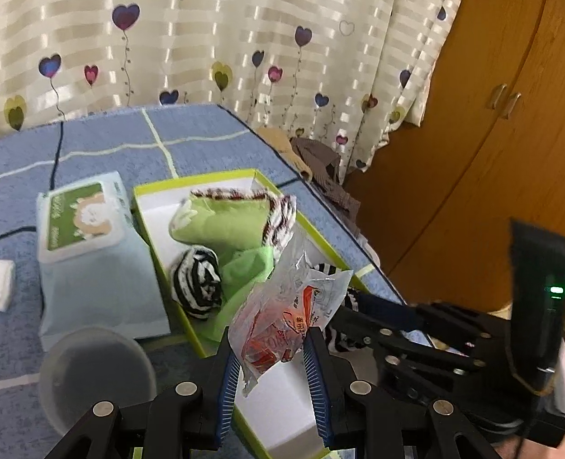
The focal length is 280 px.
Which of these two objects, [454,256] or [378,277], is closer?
[378,277]

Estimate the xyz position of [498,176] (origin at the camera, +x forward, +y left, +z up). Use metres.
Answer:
(0.658, -0.666, 0.189)

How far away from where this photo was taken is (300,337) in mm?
112

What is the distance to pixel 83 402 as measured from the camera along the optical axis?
94 mm

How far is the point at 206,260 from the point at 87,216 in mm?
98

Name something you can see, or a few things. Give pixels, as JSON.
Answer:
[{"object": "clear lid", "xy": [95, 377]}]

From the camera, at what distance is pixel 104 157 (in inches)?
13.04

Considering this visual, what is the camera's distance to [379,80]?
762 mm

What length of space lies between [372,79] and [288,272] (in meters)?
0.87

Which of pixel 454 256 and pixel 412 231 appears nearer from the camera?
pixel 454 256

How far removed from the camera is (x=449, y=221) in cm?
83.1

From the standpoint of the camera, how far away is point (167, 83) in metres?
0.52

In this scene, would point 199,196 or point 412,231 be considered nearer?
point 199,196

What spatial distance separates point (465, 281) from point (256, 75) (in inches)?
35.77

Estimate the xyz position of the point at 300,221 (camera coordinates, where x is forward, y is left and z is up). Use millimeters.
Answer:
(299, -19, 9)

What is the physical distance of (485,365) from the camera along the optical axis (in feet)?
0.35

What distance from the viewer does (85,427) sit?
0.05 meters

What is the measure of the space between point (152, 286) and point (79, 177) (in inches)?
9.49
